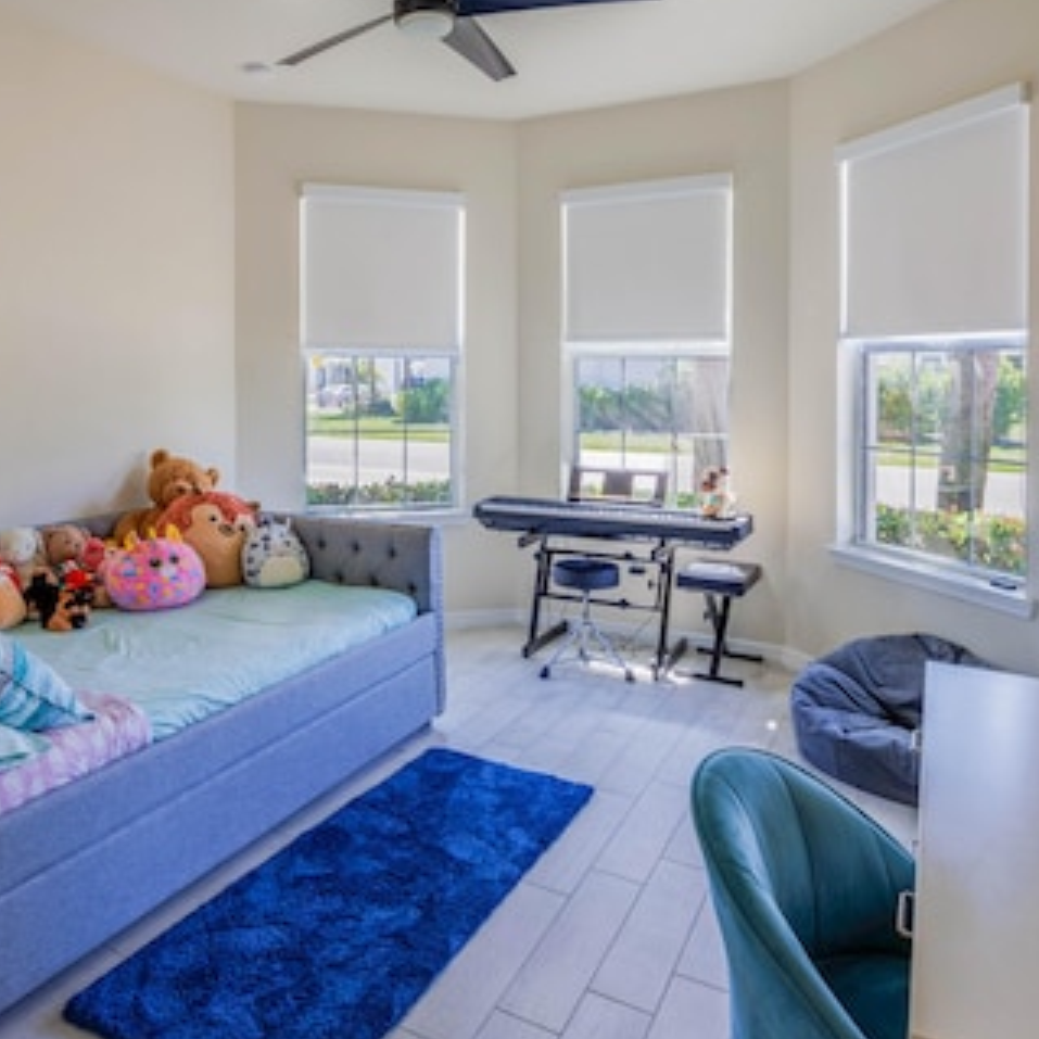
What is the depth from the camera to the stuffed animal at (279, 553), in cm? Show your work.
Opposite edges: (274, 517), (274, 589)
True size across the line of sight: about 30.3 cm
Apparent size = 589 - 517 = 72 px
Focal length: about 850 px
Depth = focal length * true size / apparent size = 850 * 30.3 / 72 = 357.7 cm
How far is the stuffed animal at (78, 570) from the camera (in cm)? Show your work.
Opposite edges: (75, 525), (76, 627)
True size across the line of sight: about 41.4 cm
Apparent size = sqrt((76 - 75)^2 + (627 - 525)^2) = 102 px
Depth = focal length * true size / apparent size = 850 * 41.4 / 102 = 345.0 cm
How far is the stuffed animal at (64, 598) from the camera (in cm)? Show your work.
Opposite edges: (24, 597), (95, 597)
True size across the line of sight: about 25.7 cm
Apparent size = 95 - 24 = 71 px
Depth = focal length * true size / apparent size = 850 * 25.7 / 71 = 307.7 cm
